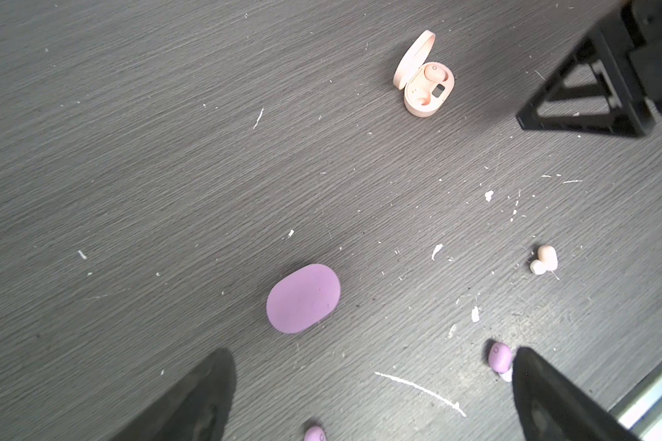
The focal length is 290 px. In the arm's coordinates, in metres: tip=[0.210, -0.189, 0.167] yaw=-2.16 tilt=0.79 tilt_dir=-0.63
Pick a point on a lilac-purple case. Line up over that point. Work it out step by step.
Lilac-purple case: pixel (303, 298)
Spot straight below the gripper: (359, 331)
Offset right in the picture ≈ -0.044 m
Offset up in the picture ≈ 0.025 m
Picture right, in the arm's axes = (cos(yaw), sin(yaw)) = (cos(-2.16), sin(-2.16)) = (-0.556, -0.831)
Picture up, in the arm's axes = (-sin(yaw), cos(yaw)) = (0.831, -0.556)
Move = offset right × picture right + offset up × picture up = -0.044 × (-0.556, -0.831) + 0.025 × (0.831, -0.556) = (0.045, 0.023) m
Goal = tip + move = (0.210, -0.189) + (0.045, 0.023) = (0.255, -0.166) m
Length of the move = √(0.045² + 0.023²) = 0.051 m
Already lined up (within 0.02 m)? 0.051 ≥ 0.02, so no
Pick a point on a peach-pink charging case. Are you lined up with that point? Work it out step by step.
Peach-pink charging case: pixel (426, 80)
Spot straight below the gripper: (359, 331)
Offset right in the picture ≈ 0.066 m
Offset up in the picture ≈ 0.220 m
Picture right, in the arm's axes = (cos(yaw), sin(yaw)) = (cos(-2.16), sin(-2.16)) = (-0.556, -0.831)
Picture up, in the arm's axes = (-sin(yaw), cos(yaw)) = (0.831, -0.556)
Move = offset right × picture right + offset up × picture up = 0.066 × (-0.556, -0.831) + 0.220 × (0.831, -0.556) = (0.146, -0.177) m
Goal = tip + move = (0.210, -0.189) + (0.146, -0.177) = (0.356, -0.366) m
Length of the move = √(0.146² + (-0.177)²) = 0.229 m
Lined up (within 0.02 m)? 0.229 ≥ 0.02, so no
